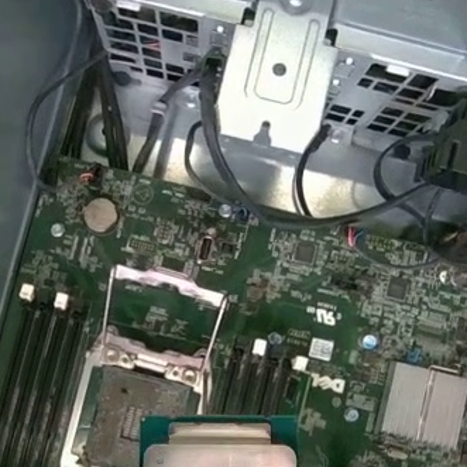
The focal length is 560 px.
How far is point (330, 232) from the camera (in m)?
0.333
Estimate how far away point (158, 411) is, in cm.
32.4
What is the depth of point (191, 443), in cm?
16.0
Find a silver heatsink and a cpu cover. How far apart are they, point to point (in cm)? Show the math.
Silver heatsink: pixel (425, 402), depth ≈ 31.6 cm
Cpu cover: pixel (151, 278), depth ≈ 33.2 cm
Offset across the image ≈ 17.1 cm
Depth offset = 33.2 - 31.6 = 1.6 cm
Distance = √(offset across the image² + depth offset²) = √(17.1² + 1.6²) = 17.2 cm
